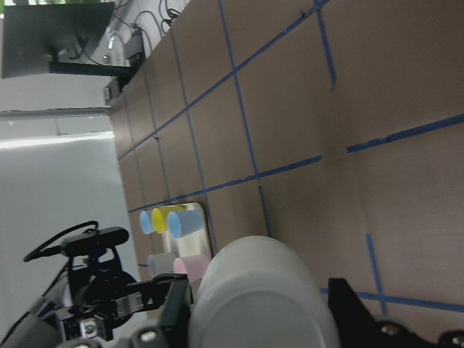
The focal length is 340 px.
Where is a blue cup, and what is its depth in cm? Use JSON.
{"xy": [184, 222], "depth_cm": 90.5}
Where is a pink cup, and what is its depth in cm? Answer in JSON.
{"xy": [193, 264], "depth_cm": 92.0}
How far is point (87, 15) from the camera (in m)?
1.106
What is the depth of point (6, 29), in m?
1.030
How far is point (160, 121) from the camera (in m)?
1.103
